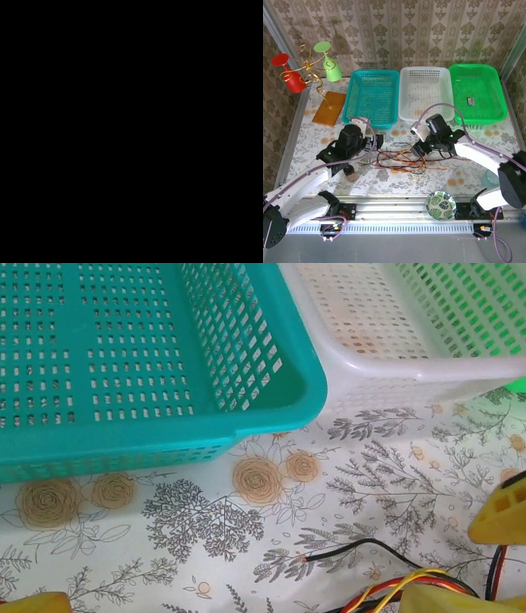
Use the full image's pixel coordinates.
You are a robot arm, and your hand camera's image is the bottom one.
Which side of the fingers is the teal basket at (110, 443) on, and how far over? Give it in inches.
Roughly 2.1in left.
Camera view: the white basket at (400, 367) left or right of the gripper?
right
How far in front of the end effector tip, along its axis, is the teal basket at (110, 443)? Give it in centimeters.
It's 7.9cm.
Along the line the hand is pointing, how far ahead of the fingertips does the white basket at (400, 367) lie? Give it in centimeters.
16.3cm in the pointing direction.
